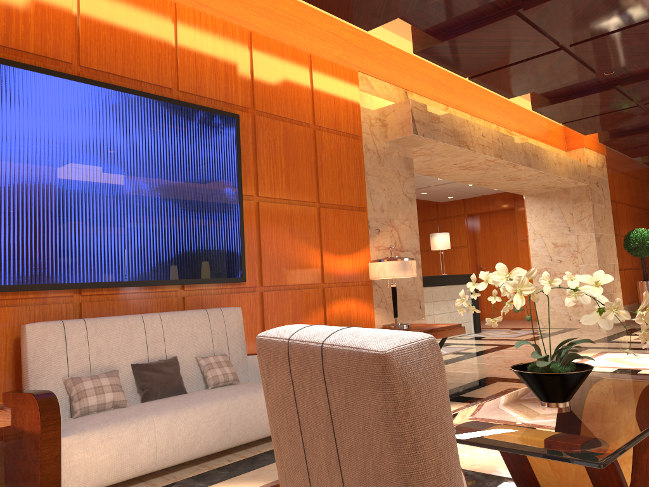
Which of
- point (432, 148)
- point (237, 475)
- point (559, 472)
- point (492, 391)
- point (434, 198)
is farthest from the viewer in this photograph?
point (434, 198)

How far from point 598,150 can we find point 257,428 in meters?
10.4

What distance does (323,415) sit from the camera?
104cm

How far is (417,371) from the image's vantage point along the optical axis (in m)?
0.87

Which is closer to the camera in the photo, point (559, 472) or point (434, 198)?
point (559, 472)

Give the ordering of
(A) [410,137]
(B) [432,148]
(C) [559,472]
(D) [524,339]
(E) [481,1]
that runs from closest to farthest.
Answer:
(C) [559,472]
(E) [481,1]
(A) [410,137]
(B) [432,148]
(D) [524,339]

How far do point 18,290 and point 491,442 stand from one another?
2873 millimetres

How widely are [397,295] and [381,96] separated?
2364mm

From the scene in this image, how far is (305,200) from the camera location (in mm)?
5458

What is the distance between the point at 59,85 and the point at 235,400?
2398 mm

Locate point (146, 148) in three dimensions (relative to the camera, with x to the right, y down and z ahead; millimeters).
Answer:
(-1328, -538, 4179)

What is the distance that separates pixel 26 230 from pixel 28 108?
783 mm

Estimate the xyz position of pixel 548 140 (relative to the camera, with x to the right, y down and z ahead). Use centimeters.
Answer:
(423, -152, 1060)

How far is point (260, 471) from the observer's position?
329 cm

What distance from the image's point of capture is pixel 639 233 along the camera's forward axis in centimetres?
1226

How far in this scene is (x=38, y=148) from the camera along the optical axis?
3.61 m

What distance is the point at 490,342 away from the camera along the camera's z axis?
30.1ft

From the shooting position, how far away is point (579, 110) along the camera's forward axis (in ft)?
25.6

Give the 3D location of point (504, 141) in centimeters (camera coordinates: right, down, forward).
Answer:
(265, -118, 830)

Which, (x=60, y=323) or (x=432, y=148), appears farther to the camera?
(x=432, y=148)

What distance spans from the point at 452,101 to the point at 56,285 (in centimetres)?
600

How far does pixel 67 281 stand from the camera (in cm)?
364

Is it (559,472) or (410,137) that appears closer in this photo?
(559,472)
